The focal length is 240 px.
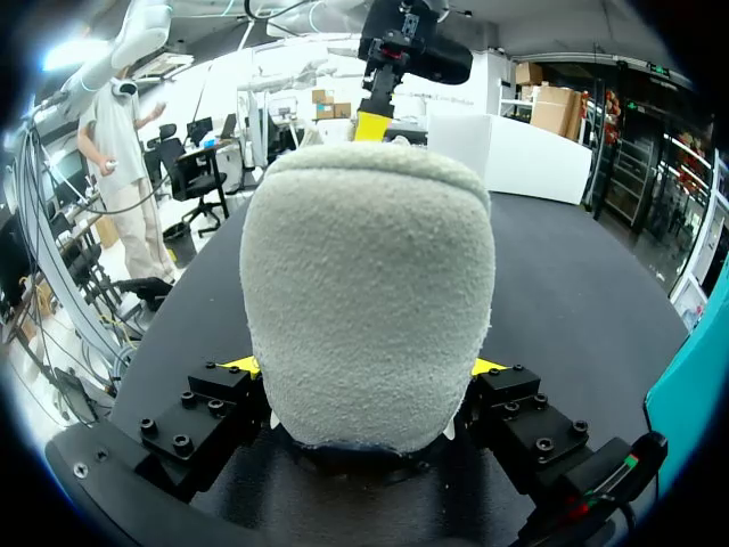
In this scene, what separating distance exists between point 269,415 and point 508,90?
5.551m

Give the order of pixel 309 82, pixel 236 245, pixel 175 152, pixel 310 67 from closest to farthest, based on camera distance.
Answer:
pixel 236 245
pixel 310 67
pixel 309 82
pixel 175 152

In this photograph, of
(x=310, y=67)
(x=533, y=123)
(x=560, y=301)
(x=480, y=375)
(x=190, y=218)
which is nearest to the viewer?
(x=480, y=375)

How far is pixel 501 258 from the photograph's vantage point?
0.716ft

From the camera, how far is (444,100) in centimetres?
316.8

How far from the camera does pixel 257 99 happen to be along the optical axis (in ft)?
4.888

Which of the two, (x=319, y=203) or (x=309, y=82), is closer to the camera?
(x=319, y=203)

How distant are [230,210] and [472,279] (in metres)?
2.092

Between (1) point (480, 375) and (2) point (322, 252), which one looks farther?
(1) point (480, 375)

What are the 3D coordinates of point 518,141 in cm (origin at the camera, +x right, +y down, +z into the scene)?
(26.8, -22.3, 31.8)

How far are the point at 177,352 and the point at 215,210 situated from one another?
2416 mm

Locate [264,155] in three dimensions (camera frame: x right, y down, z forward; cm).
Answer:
(-91.4, -101.9, 186.6)

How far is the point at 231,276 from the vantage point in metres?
0.195

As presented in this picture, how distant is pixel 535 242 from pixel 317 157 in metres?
0.299

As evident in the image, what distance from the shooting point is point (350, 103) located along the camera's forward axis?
336.3 cm

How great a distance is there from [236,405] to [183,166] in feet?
7.331

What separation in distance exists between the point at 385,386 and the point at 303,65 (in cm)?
175.3

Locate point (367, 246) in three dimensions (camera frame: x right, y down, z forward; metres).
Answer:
(0.000, -0.004, 0.047)

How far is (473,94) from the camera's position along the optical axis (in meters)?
3.180

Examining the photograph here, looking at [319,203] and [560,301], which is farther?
[560,301]

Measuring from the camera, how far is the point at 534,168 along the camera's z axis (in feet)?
1.141

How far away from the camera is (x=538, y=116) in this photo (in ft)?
7.272

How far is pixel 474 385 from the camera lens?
3.01 inches
